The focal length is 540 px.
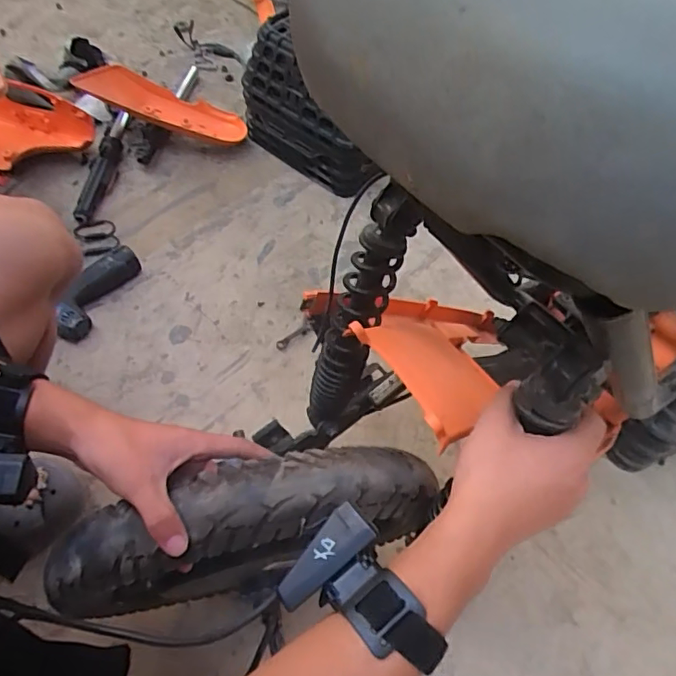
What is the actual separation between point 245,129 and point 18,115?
0.447 metres

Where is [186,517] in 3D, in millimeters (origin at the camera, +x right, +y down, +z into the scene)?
(-109, 129, 390)

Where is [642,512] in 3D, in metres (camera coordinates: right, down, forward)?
(0.469, 0.269, 0.833)

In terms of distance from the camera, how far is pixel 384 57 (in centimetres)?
28.6

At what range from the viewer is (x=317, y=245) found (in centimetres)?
104.8

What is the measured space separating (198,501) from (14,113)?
1.040m

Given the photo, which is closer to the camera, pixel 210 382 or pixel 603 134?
pixel 603 134

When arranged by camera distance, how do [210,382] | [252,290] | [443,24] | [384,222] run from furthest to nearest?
1. [252,290]
2. [210,382]
3. [384,222]
4. [443,24]

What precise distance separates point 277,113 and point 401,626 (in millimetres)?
977

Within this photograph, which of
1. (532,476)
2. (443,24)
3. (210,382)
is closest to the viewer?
(443,24)

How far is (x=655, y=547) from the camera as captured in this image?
0.801 m

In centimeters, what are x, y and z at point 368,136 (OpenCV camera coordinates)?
(1.7, -11.4, 30.7)

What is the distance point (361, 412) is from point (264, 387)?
0.857 feet

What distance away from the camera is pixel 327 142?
1023 mm

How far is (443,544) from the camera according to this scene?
315 mm

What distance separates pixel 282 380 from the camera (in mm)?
882

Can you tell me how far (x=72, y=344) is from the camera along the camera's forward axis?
875 mm

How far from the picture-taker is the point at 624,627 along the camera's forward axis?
0.727 metres

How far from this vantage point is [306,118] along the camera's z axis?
1.015m

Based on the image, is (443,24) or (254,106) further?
(254,106)

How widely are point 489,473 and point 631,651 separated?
58.1 centimetres

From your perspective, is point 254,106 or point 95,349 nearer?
point 95,349

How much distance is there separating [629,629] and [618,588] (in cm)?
5.0
